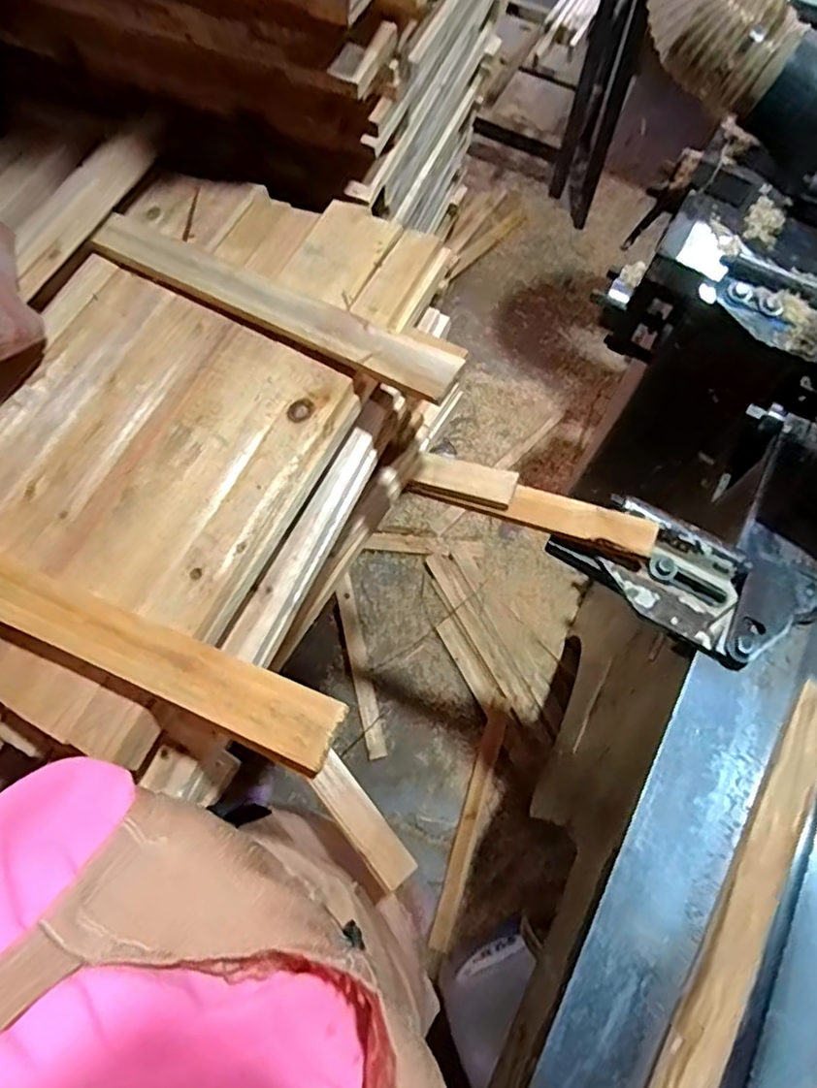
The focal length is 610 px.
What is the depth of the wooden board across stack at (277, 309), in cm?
52.6
